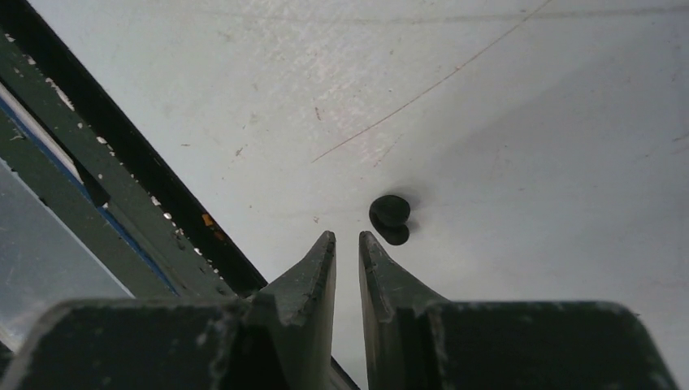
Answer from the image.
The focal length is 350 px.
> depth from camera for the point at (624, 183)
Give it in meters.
0.137
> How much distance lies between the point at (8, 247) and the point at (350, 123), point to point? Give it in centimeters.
42.9
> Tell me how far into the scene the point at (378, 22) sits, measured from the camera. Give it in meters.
0.142
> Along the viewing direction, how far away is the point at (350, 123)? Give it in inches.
6.6
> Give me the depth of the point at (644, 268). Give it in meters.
0.150
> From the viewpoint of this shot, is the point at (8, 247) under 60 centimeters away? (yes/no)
Yes.
